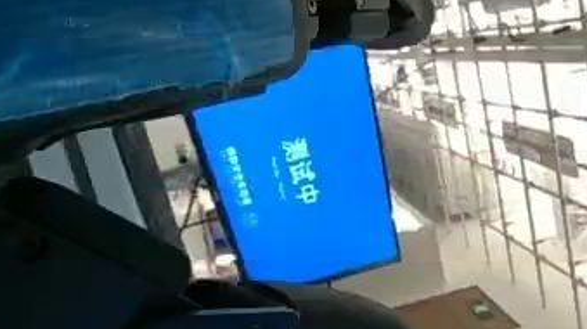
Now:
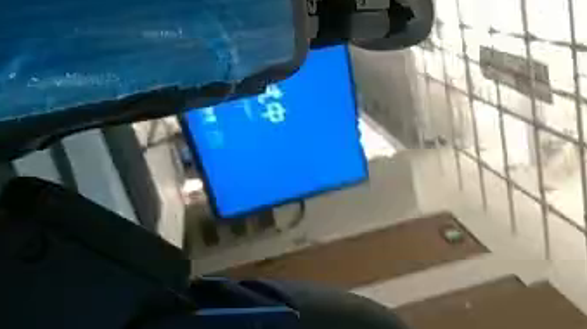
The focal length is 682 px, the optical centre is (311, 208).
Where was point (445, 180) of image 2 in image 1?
[472, 255]
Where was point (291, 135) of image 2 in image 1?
[324, 214]
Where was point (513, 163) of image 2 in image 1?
[541, 237]
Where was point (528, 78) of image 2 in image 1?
[553, 153]
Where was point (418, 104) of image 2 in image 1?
[442, 179]
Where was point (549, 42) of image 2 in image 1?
[573, 117]
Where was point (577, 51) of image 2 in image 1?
out of view
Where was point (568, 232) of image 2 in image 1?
out of view
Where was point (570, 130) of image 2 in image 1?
out of view
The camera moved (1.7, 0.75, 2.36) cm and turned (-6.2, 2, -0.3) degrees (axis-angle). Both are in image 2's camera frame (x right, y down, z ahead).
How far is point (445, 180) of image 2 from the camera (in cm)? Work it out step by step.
Same point in image 1: (472, 255)
Lens distortion: small
With the camera's turn undone = (472, 255) rotated by (6.2, -2, 0.3) degrees = (447, 182)
Shift in x = 447 - 445 = 2 px, too small to triangulate
Depth by eye ≈ 510.5 cm
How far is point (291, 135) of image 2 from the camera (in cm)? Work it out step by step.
Same point in image 1: (324, 214)
Lens distortion: small
With the camera's turn undone = (324, 214) rotated by (6.2, -2, 0.3) degrees = (300, 140)
Shift in x = 300 - 291 = 9 px, too small to triangulate
Depth by eye ≈ 137.9 cm
